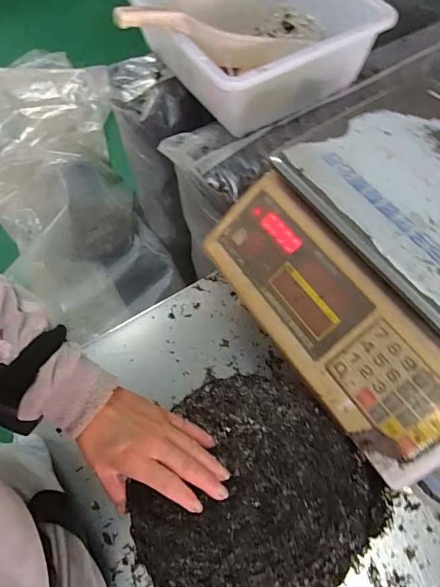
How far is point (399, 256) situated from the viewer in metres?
0.36

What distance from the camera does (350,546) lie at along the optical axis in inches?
13.84

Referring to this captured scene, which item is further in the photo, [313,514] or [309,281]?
[309,281]

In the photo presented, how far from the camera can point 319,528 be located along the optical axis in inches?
13.75

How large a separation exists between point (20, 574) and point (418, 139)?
0.51 meters

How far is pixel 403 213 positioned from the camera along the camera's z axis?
38.1cm

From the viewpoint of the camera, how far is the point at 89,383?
1.152 feet

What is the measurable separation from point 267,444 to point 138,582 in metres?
0.26

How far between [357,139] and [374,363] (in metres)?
0.24

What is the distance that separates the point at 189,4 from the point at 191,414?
0.58 m

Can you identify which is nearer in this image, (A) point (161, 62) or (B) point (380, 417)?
(B) point (380, 417)

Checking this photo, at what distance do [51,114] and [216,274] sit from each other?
1.45 m

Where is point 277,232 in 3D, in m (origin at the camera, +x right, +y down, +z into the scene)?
(0.063, -0.067, 0.440)

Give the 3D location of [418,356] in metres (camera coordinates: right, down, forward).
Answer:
(0.175, 0.055, 0.354)

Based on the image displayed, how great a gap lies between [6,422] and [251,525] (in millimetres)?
236

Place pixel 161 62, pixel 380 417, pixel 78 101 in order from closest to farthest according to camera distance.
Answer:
pixel 380 417 → pixel 161 62 → pixel 78 101

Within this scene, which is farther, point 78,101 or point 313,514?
point 78,101

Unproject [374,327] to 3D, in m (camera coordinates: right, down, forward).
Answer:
(0.145, 0.032, 0.377)

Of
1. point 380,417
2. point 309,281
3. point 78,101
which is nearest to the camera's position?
point 380,417

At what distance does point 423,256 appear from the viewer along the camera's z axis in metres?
0.36

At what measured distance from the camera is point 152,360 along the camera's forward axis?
24.18 inches

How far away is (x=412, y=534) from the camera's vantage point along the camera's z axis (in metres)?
0.49

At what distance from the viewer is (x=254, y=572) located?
332mm
